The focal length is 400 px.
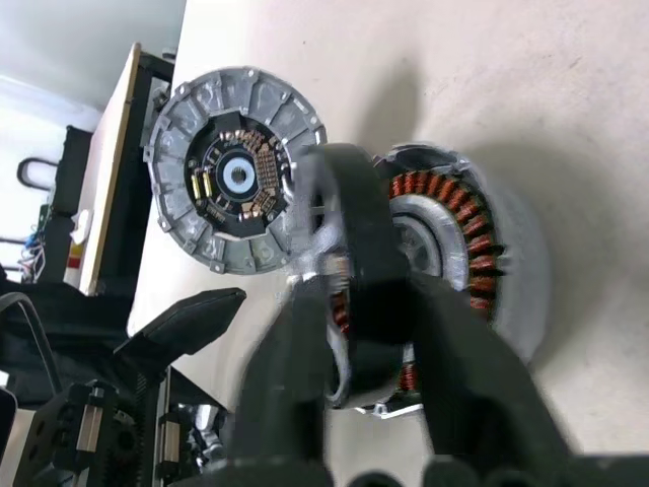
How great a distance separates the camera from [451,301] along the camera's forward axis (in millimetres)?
80

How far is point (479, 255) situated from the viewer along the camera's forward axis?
0.115 m

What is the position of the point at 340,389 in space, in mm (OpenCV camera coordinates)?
(5, 35, 97)

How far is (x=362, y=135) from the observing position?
21.4 cm

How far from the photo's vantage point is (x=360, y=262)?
86 mm

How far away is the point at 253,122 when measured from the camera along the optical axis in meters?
0.168

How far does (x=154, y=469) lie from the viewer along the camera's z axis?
181 millimetres

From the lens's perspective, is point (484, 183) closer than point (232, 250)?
Yes

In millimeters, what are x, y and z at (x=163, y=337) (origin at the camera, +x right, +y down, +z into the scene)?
(-80, 47, 201)

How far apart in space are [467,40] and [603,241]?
101 millimetres

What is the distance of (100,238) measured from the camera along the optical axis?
98.0 centimetres

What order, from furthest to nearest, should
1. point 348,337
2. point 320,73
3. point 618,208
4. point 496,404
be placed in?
point 320,73
point 618,208
point 348,337
point 496,404

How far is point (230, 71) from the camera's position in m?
0.162

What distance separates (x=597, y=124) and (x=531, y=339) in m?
0.069

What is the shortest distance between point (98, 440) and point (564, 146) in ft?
0.709

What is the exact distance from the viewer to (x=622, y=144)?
116 mm

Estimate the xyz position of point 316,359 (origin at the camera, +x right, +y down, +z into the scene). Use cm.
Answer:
(-0.1, 2.0, 6.8)

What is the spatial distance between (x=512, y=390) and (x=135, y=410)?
0.188m

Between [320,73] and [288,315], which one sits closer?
[288,315]

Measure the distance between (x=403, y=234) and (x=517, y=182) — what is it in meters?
0.045

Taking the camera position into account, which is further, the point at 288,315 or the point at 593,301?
the point at 593,301

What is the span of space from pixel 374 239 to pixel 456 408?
0.125ft

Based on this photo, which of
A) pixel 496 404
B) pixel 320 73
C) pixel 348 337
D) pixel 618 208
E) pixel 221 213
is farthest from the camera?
pixel 320 73
